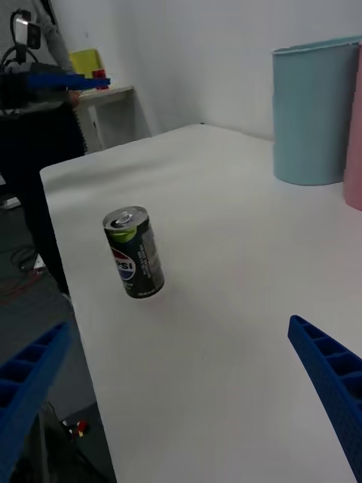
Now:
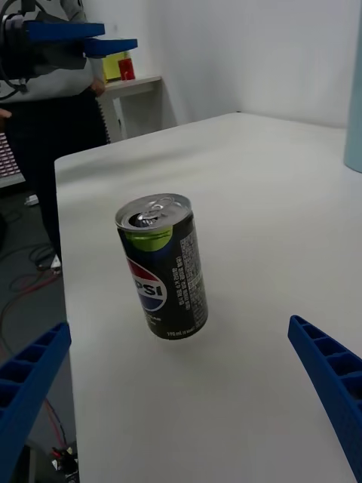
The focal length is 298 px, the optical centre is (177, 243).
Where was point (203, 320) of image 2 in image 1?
[160, 284]
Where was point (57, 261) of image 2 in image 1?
[40, 262]
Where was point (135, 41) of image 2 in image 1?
[108, 79]
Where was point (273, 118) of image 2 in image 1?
[229, 130]
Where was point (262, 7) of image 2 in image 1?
[215, 38]
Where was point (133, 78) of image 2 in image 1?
[106, 88]
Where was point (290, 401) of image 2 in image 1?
[207, 323]
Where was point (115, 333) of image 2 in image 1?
[104, 297]
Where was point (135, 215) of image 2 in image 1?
[114, 220]
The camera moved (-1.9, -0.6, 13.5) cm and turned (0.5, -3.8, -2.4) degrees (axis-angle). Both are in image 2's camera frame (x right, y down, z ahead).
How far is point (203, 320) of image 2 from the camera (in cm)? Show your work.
Same point in image 1: (160, 284)
Lens distortion: small
Without the rotation = (160, 284) rotated by (-0.5, 3.8, 2.4) degrees = (178, 286)
Shift in y = 286 - 320 = -34 px
Pixels from centre = 286 - 243 = 43 px
Depth = (focal length × move down - pixels from centre × move ahead) / shift = (298 × (-0.6) - 43 × 13.5) / (-34) = (-178.8 - 580.5) / (-34) = -759.3 / (-34) = 22.3 cm
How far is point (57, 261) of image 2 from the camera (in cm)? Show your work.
Same point in image 1: (40, 262)
Lens distortion: small
Without the rotation = (40, 262) rotated by (-0.5, 3.8, 2.4) degrees = (62, 259)
Shift in x = 62 - 57 = 5 px, too small to triangulate
Estimated depth ≈ 199.8 cm
